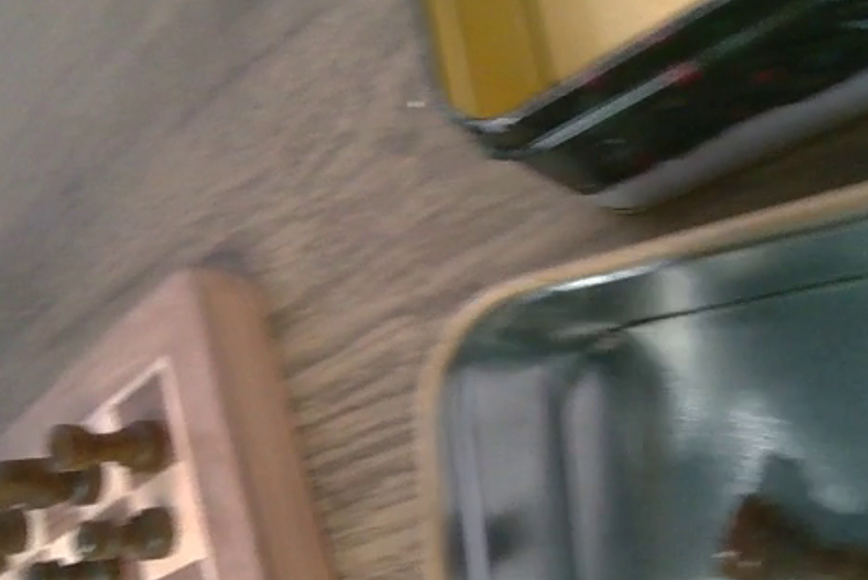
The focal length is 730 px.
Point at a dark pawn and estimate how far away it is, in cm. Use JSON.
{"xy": [145, 535], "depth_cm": 21.1}
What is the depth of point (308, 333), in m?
0.218
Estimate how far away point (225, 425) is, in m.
0.204
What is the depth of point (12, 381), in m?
0.351
